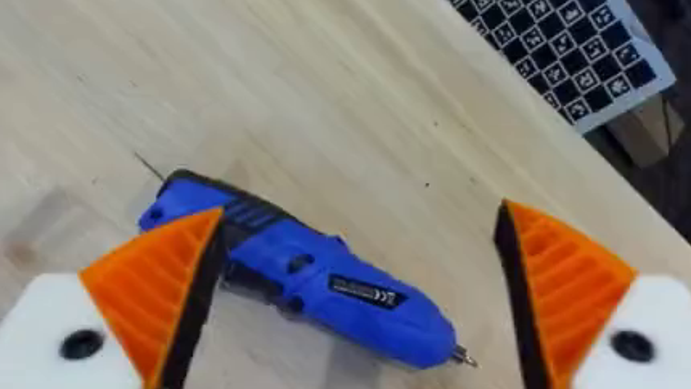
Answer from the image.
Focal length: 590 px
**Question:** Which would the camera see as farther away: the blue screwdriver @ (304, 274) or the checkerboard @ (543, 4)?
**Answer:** It's the checkerboard.

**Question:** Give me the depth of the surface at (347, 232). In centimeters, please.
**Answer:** Looks like 40.9 cm.

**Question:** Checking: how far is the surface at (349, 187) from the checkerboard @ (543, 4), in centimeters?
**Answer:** Roughly 118.7 cm.

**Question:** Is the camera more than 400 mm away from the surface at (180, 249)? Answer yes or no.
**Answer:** No

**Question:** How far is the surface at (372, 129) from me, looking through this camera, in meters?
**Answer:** I'd estimate 0.450 m.

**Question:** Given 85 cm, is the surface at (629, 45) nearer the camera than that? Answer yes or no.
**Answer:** No

